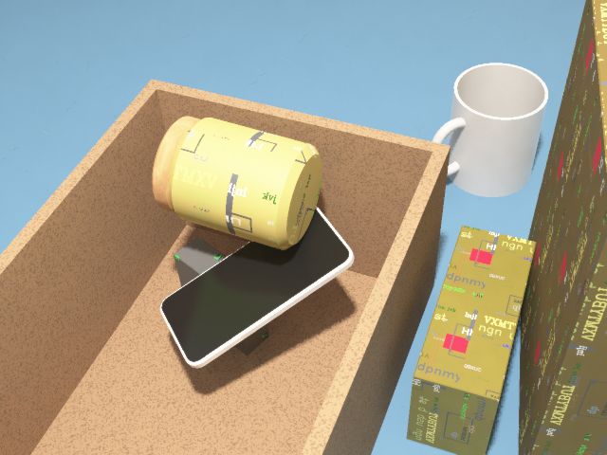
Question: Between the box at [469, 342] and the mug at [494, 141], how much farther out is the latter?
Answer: about 17 cm

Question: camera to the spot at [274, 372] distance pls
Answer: about 67 cm

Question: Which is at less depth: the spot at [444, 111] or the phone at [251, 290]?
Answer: the phone at [251, 290]

